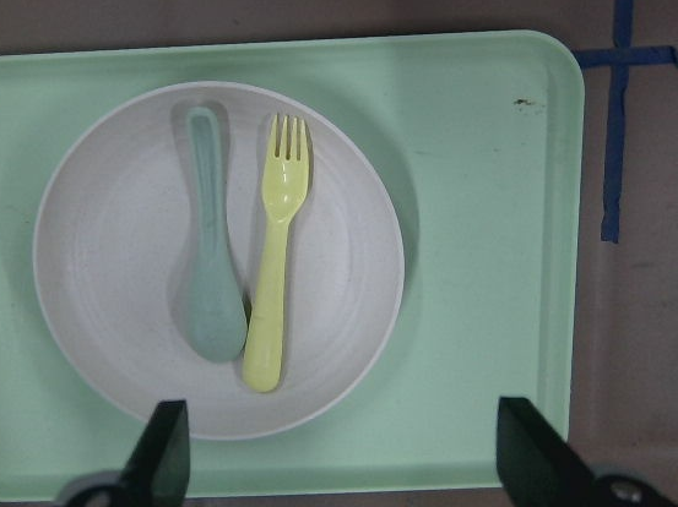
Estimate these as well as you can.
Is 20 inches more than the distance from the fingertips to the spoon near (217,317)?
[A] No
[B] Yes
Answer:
B
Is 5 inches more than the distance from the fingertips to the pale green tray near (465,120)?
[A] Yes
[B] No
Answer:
B
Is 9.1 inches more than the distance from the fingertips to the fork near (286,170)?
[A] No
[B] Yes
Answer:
B
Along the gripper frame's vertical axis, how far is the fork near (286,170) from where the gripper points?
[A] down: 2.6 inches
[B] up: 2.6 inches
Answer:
B
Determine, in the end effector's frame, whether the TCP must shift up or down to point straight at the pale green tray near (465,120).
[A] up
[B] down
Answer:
A
